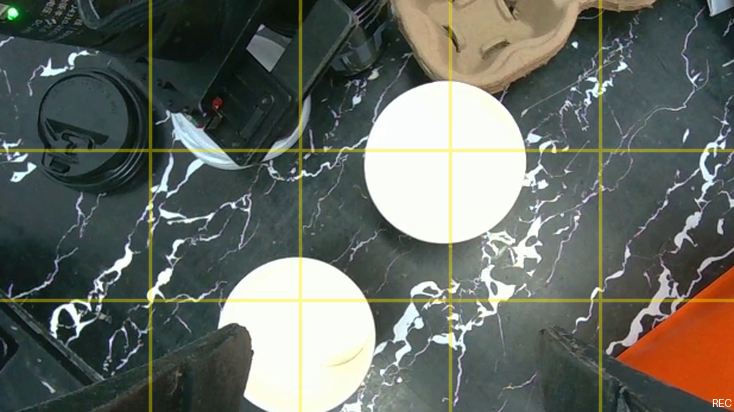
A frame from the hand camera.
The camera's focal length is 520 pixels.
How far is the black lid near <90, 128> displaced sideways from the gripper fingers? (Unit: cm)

22.1 left

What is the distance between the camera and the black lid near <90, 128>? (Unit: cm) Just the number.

36.4

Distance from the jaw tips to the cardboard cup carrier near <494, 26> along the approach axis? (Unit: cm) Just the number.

27.8

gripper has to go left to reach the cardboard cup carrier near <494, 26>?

No.

